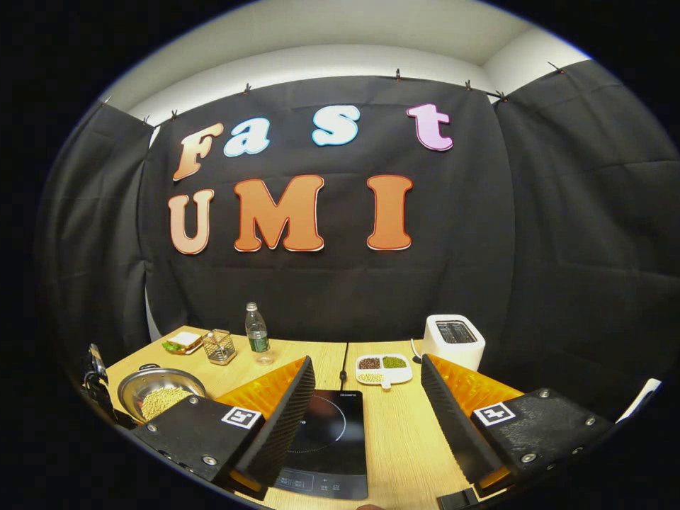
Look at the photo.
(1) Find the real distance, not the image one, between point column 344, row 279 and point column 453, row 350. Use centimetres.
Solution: 47.0 centimetres
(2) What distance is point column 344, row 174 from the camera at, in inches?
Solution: 29.7 inches
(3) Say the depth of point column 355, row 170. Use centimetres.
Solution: 75.1 centimetres
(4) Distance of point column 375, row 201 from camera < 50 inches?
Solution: yes
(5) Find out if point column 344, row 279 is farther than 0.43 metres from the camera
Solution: yes
